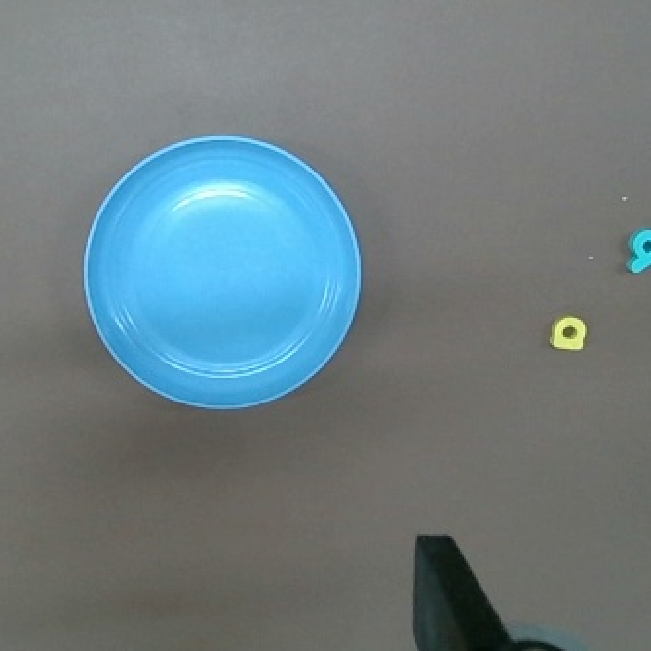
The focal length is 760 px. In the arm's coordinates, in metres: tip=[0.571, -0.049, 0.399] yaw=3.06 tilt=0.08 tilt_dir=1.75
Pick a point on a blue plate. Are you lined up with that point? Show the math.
Blue plate: pixel (221, 258)
Going straight down, the gripper lands at: (216, 263)
Offset right in the picture: about 0.004 m
Offset up in the picture: about 0.003 m
Picture right, in the arm's axes = (cos(yaw), sin(yaw)) = (cos(3.06), sin(3.06)) = (-0.997, 0.082)
Picture up, in the arm's axes = (-sin(yaw), cos(yaw)) = (-0.082, -0.997)
Move = offset right * picture right + offset up * picture up = 0.004 * (-0.997, 0.082) + 0.003 * (-0.082, -0.997) = (-0.004, -0.003) m
New position = tip + move = (0.571, -0.049) + (-0.004, -0.003) = (0.567, -0.052) m
Distance to move = sqrt((-0.004)^2 + (-0.003)^2) = 0.005 m
Lined up (within 0.02 m)? 0.005 < 0.02, so yes
